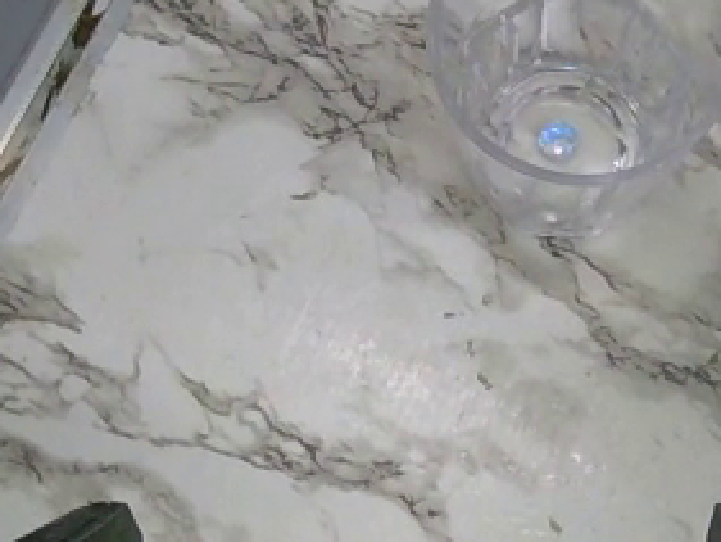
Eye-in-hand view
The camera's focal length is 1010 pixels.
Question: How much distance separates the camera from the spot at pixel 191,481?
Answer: 34.7 centimeters.

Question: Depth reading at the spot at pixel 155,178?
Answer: 37.5 centimeters.

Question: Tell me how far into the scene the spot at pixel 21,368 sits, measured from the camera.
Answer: 36.4 centimeters.

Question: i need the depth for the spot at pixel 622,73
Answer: 36.3 centimeters.

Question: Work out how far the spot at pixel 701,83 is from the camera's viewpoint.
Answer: 35.7 centimeters.

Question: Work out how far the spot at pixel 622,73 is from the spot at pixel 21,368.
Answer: 23.7 centimeters.

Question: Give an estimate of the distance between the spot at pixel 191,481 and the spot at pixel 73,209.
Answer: 10.7 centimeters.

